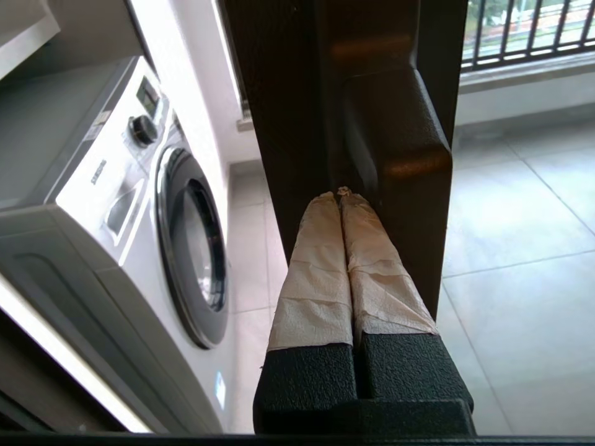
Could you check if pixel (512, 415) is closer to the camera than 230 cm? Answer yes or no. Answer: yes
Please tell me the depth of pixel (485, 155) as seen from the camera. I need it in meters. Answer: 1.859 m
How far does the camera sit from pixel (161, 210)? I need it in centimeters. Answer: 78.7 cm
